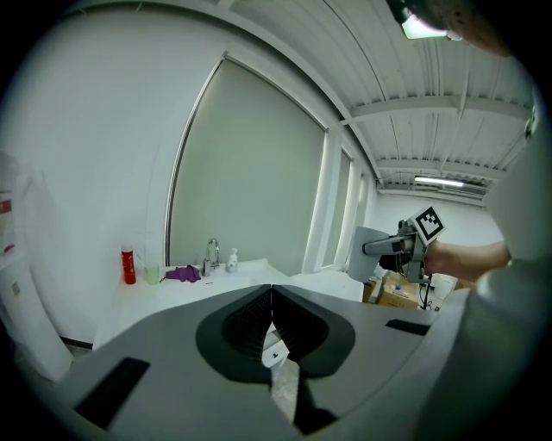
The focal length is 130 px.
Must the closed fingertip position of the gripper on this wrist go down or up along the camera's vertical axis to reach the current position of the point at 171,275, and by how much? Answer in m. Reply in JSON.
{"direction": "down", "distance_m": 0.240}

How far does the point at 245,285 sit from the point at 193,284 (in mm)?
300

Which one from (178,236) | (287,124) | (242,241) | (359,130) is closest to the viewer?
(178,236)

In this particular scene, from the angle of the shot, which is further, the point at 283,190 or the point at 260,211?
the point at 283,190

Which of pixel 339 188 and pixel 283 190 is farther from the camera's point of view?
pixel 339 188

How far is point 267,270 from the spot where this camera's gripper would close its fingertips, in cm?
92.4

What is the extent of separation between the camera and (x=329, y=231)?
5.778ft

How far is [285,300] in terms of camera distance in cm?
8.5

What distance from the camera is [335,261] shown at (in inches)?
97.07

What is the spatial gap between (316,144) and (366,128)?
4.328 feet

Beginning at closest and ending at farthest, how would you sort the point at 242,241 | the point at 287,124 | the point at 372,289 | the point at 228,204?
1. the point at 228,204
2. the point at 242,241
3. the point at 287,124
4. the point at 372,289

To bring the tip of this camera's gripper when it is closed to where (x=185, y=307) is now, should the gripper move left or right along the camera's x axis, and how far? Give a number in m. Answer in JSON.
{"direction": "left", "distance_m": 0.062}

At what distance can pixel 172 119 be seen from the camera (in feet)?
1.600

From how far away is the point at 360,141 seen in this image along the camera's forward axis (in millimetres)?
1950

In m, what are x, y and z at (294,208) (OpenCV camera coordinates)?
(0.219, -0.145, 1.463)

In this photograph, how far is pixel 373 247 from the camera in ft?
0.732

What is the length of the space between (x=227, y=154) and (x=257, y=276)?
0.927m

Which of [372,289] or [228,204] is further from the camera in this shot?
[372,289]

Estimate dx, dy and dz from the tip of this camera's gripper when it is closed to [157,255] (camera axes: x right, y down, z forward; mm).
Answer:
(-655, 138, 449)

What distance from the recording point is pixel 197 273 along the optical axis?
2.114ft

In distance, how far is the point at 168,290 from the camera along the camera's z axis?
1.573 feet

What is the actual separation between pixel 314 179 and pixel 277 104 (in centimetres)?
100.4

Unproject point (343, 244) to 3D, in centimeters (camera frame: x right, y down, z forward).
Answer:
(138.1, 47.5, 242.9)

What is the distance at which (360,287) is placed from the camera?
51.79 inches

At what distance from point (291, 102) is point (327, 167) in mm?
958

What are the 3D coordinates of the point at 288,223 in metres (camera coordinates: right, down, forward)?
(0.147, 0.031, 1.434)

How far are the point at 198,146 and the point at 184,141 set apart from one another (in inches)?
4.19
